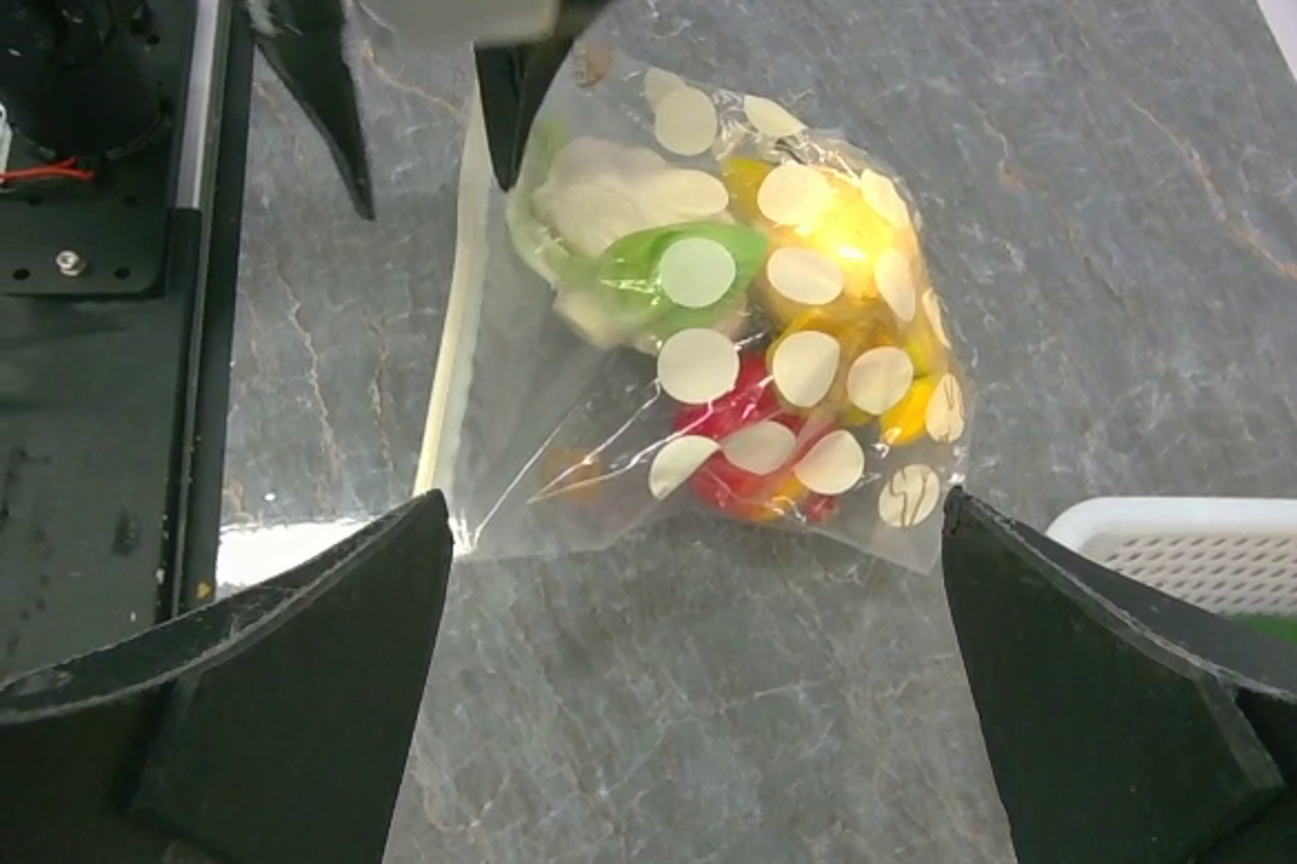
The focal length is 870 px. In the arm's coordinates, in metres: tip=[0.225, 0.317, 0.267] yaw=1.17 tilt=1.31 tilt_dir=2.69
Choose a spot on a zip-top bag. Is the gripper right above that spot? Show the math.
Zip-top bag: at (567, 478)
Going straight down, the gripper lands at: (574, 693)
Offset right in the image ≈ -0.015 m
Offset up in the image ≈ 0.060 m
Image right, in the arm's axes = (cos(yaw), sin(yaw)) = (cos(1.17), sin(1.17)) = (0.390, 0.921)
Image up, in the arm's axes = (-sin(yaw), cos(yaw)) = (-0.921, 0.390)
Move = offset right × image right + offset up × image up = -0.015 × (0.390, 0.921) + 0.060 × (-0.921, 0.390) = (-0.061, 0.010) m
Goal = tip + move = (0.225, 0.317) + (-0.061, 0.010) = (0.164, 0.327) m
Distance to move = √((-0.061)² + 0.010²) = 0.062 m
Lined up (within 0.02 m)? 0.062 ≥ 0.02, so no
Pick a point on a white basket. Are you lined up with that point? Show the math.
White basket: at (1244, 529)
Going straight down, the gripper lands at: (574, 693)
Offset right in the image ≈ 0.258 m
Offset up in the image ≈ 0.056 m
Image right, in the arm's axes = (cos(yaw), sin(yaw)) = (cos(1.17), sin(1.17)) = (0.390, 0.921)
Image up, in the arm's axes = (-sin(yaw), cos(yaw)) = (-0.921, 0.390)
Move = offset right × image right + offset up × image up = 0.258 × (0.390, 0.921) + 0.056 × (-0.921, 0.390) = (0.049, 0.259) m
Goal = tip + move = (0.225, 0.317) + (0.049, 0.259) = (0.274, 0.576) m
Distance to move = √(0.049² + 0.259²) = 0.264 m
Lined up (within 0.02 m)? 0.264 ≥ 0.02, so no
